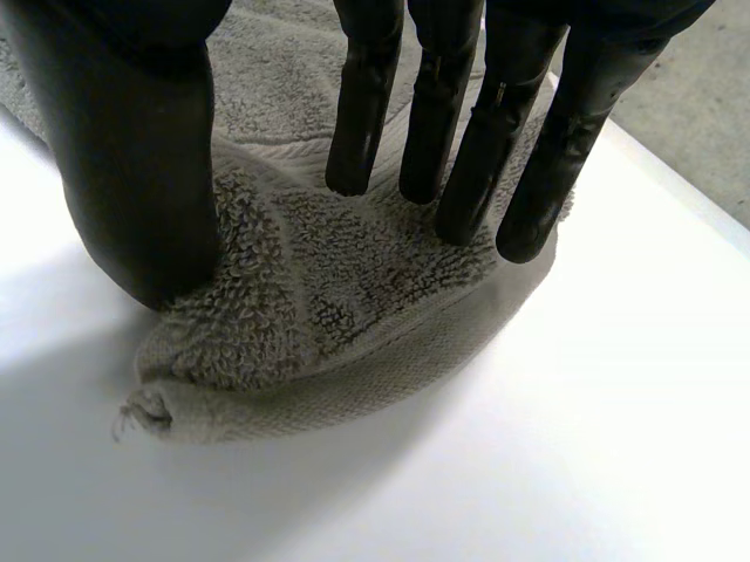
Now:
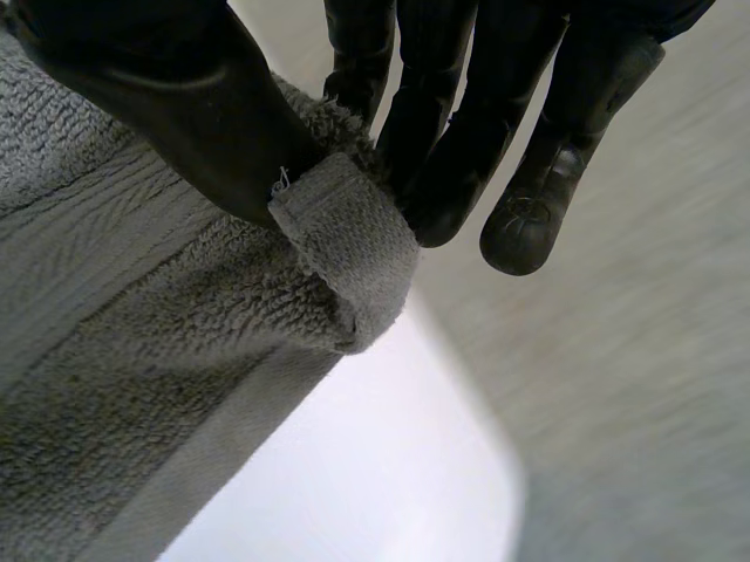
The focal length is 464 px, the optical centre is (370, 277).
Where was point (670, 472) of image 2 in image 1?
out of view
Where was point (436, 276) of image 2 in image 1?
[725, 152]
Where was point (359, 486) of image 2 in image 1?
out of view
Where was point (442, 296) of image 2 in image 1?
[738, 172]
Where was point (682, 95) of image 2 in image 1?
out of view
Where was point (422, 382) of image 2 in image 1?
out of view
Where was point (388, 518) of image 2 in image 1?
out of view
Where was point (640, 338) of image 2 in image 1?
out of view
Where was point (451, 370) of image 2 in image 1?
out of view
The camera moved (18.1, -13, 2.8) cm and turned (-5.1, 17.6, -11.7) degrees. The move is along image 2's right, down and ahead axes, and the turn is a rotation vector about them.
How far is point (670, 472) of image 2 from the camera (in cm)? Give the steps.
Same point in image 1: out of view, so can't triangulate
Depth ≈ 54.9 cm
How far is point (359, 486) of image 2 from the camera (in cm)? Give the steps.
Same point in image 1: out of view, so can't triangulate
Depth ≈ 38.7 cm
